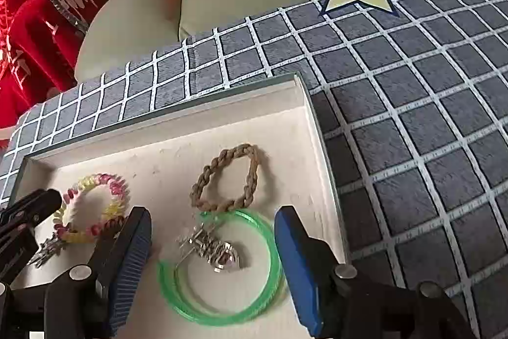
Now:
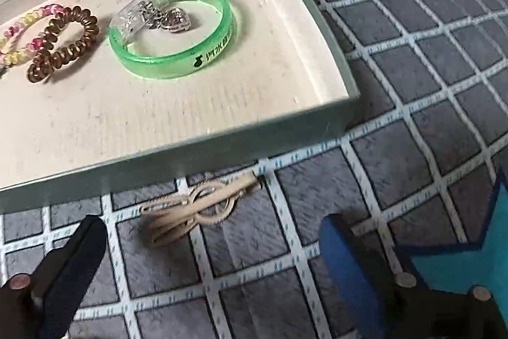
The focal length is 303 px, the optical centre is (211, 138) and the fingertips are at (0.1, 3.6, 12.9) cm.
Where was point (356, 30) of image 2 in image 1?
[411, 280]
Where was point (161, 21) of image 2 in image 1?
[210, 255]
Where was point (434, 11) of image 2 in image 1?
out of view
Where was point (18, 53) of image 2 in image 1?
[77, 234]
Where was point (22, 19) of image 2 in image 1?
[80, 182]
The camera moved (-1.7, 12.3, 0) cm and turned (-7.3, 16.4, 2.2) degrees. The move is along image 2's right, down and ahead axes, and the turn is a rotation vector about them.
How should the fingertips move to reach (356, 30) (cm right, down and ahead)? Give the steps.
Same point in image 1: (411, 280)
Lens distortion: too large to triangulate
Depth by eye ≈ 16.1 cm
Right of the camera ≈ 8.9 cm
Down from the camera ≈ -6.6 cm
From the fingertips = (right, down, depth) - fingertips = (8.9, -6.6, 16.1) - (0.1, 3.6, 12.9) = (8.8, -10.2, 3.2) cm
Between the fingers? no
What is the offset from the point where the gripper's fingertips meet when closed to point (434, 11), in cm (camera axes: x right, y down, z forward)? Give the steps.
Same point in image 1: out of view, so can't triangulate
Depth by eye ≈ 16.0 cm
Right of the camera ≈ 16.2 cm
Down from the camera ≈ -9.2 cm
From the fingertips = (right, down, depth) - fingertips = (16.2, -9.2, 16.0) - (0.1, 3.6, 12.9) = (16.1, -12.8, 3.1) cm
Between the fingers? no
